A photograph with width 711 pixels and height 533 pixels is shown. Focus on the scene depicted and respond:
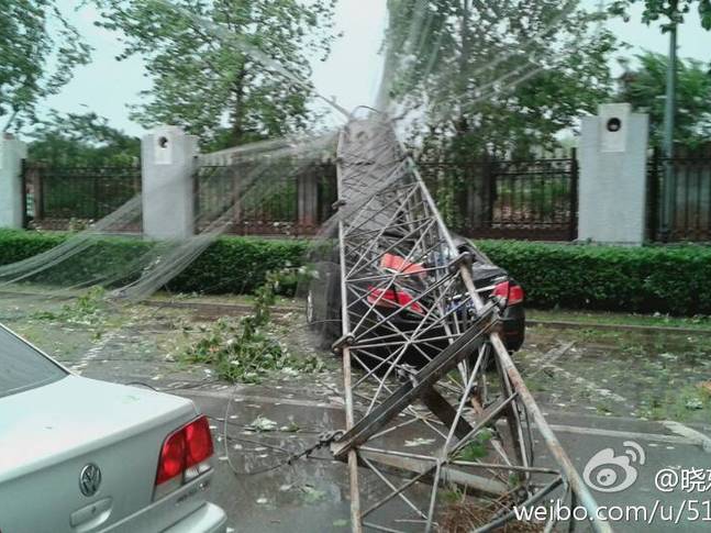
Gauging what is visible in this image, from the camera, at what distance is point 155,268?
8.66 metres

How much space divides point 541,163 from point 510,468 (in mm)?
9858

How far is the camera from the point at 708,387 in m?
6.90

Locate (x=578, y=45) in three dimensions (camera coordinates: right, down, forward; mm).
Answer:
(3629, -3593, 11921)

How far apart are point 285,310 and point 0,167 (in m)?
8.88

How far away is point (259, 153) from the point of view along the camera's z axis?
8.61 metres

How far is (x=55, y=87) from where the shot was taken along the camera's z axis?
20.8 metres

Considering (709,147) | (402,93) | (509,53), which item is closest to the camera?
(402,93)

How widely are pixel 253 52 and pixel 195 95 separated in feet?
22.2

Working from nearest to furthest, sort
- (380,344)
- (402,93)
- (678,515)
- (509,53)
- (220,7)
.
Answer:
(678,515) → (380,344) → (402,93) → (509,53) → (220,7)

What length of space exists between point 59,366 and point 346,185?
15.8 ft

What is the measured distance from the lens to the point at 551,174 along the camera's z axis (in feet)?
40.7

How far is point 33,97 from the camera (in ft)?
66.2

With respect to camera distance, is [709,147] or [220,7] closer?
[709,147]

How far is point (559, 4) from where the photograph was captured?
860cm

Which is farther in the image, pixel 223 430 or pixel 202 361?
pixel 202 361

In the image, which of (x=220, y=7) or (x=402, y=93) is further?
(x=220, y=7)

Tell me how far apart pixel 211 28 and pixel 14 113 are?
13.4 meters

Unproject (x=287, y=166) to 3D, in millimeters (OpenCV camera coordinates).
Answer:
(-792, -1164, 8584)

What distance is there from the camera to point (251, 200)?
30.4 ft

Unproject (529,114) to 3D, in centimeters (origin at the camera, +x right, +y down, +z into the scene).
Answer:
(348, -304, 1472)

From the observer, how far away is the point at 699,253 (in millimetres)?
10331

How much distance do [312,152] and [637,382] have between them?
4324mm
